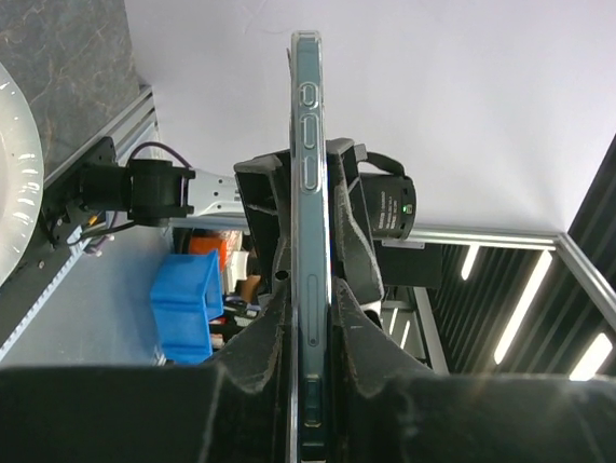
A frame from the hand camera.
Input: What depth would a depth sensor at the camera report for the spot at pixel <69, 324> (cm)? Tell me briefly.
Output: About 58.2 centimetres from the camera.
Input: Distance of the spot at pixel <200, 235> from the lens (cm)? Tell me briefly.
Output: It's 101.9 centimetres away.
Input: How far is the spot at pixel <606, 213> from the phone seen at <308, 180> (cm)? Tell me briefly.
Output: That's roughly 268.3 centimetres.
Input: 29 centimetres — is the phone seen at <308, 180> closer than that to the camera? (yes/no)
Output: yes
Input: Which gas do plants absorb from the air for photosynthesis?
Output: Carbon dioxide.
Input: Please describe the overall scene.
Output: The view looks past dark gripper fingers holding a slim object upright in the centre of the frame. Behind it are robotic equipment, metal framing and a large pale surface. Long bright lights shine against a dark, slatted area on the right.
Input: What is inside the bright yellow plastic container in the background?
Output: The plastic container in the background is blue, not yellow.
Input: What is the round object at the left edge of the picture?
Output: A white plate.
